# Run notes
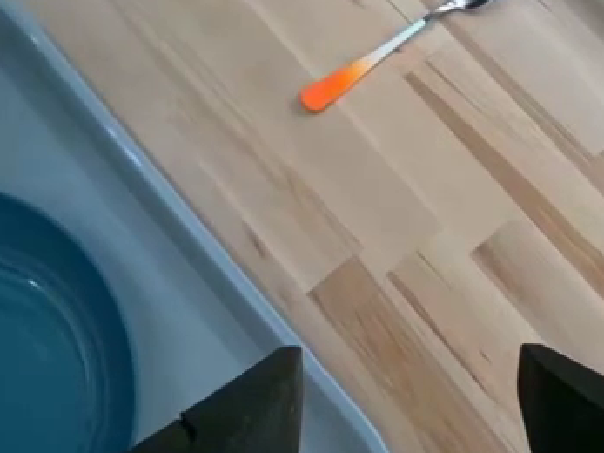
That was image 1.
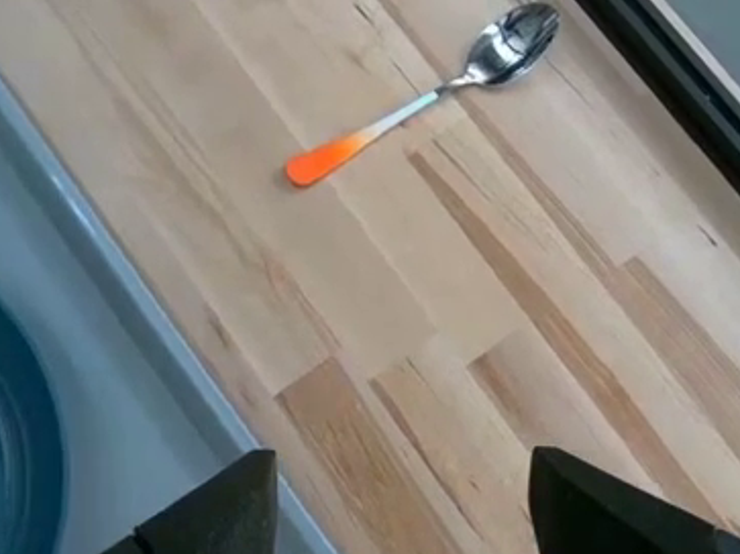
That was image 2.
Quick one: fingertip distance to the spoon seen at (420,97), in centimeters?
The gap is 31.5 cm.
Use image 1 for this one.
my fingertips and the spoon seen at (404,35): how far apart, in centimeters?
31.1 cm from the fingertips.
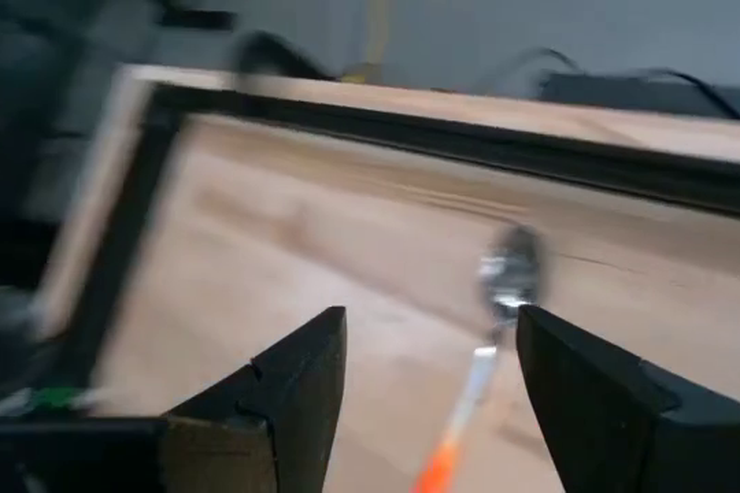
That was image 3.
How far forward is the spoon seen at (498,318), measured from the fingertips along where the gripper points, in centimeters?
I'd say 12.7 cm.
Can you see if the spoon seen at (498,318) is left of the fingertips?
Nope
